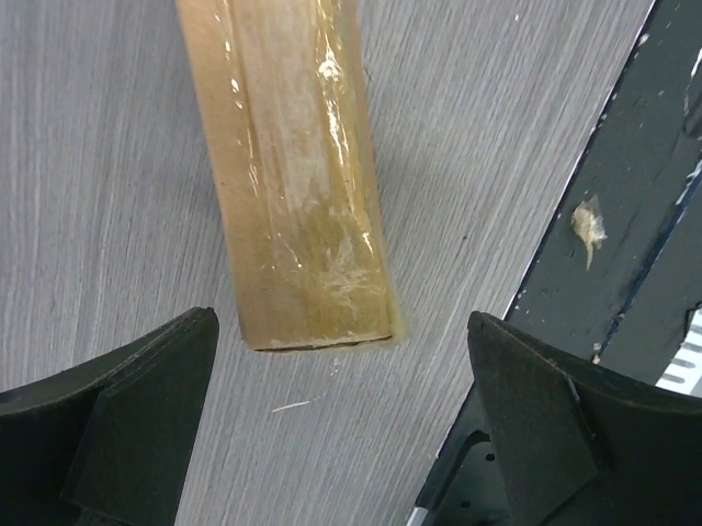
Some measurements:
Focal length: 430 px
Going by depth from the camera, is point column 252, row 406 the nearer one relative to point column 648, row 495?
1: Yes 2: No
2
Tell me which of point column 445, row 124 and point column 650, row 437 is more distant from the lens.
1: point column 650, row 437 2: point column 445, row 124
2
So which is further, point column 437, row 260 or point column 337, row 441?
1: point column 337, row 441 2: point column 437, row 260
1
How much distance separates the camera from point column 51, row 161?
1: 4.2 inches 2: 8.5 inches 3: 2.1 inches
2
